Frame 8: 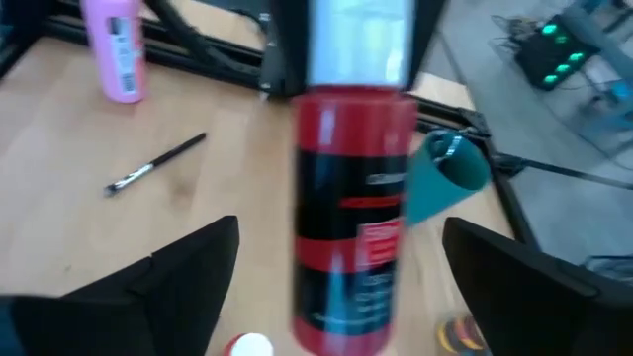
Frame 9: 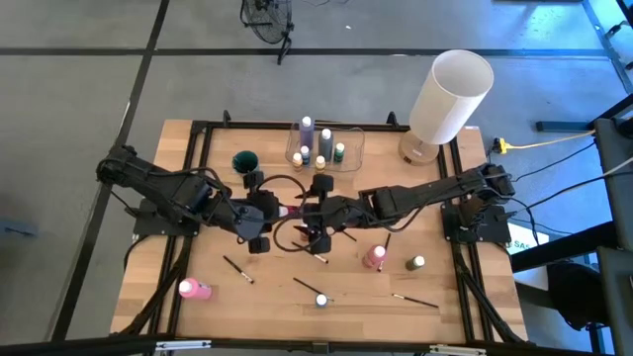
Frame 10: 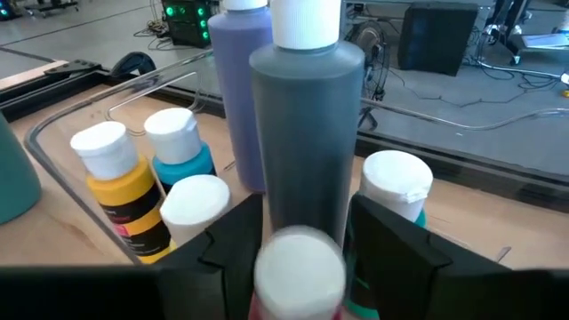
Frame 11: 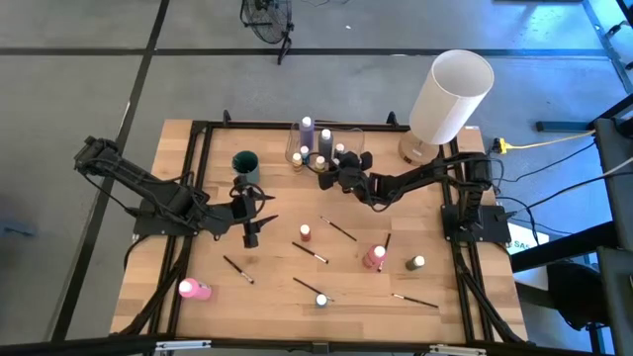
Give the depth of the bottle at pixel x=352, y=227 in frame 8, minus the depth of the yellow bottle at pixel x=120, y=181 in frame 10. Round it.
-7 centimetres
